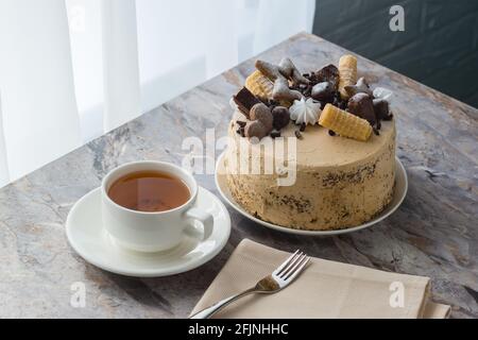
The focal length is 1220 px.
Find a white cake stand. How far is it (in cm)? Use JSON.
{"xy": [299, 232], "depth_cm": 120.7}
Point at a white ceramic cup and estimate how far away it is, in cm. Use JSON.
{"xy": [152, 222], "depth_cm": 112.5}
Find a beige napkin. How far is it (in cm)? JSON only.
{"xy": [319, 290], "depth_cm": 111.9}
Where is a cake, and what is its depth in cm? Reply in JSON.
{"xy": [310, 147], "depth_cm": 120.5}
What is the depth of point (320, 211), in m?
1.209
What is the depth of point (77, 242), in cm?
116.3
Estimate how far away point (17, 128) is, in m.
1.530
